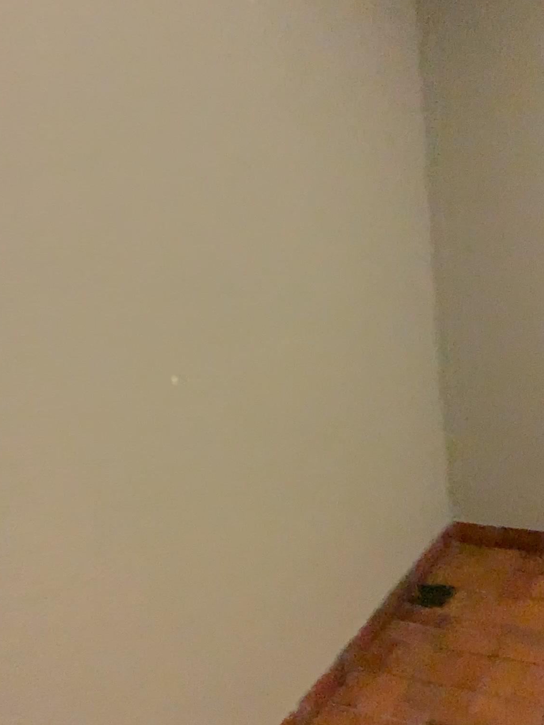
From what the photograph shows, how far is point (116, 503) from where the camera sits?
1572mm

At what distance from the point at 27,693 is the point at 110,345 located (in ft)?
2.15

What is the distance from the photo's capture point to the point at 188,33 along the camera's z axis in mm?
1798

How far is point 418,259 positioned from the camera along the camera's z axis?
10.2 feet

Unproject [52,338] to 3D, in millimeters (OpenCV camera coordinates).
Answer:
(-405, -44, 1425)

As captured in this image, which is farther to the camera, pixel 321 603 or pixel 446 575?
pixel 446 575

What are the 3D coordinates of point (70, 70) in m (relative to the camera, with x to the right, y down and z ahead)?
(-0.38, -0.56, 1.46)

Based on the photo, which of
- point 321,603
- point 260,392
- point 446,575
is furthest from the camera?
point 446,575

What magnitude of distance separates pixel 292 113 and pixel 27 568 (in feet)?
4.90

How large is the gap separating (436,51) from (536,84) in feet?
1.37

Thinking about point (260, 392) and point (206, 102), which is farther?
point (260, 392)

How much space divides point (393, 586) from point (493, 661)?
559 mm

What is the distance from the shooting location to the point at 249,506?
2032mm

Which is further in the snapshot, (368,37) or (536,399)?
(536,399)

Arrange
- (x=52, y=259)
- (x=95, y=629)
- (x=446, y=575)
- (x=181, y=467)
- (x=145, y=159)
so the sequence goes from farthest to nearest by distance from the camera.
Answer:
(x=446, y=575)
(x=181, y=467)
(x=145, y=159)
(x=95, y=629)
(x=52, y=259)

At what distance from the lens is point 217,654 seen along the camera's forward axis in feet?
6.21

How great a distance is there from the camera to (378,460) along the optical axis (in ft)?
9.24

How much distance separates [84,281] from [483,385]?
2.04 meters

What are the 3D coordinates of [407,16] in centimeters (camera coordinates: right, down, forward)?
(53, -137, 300)

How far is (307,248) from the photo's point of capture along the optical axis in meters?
2.32

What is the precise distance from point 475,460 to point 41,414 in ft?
7.29

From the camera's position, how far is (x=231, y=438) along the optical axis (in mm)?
1954

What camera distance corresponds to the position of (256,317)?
2.06 m
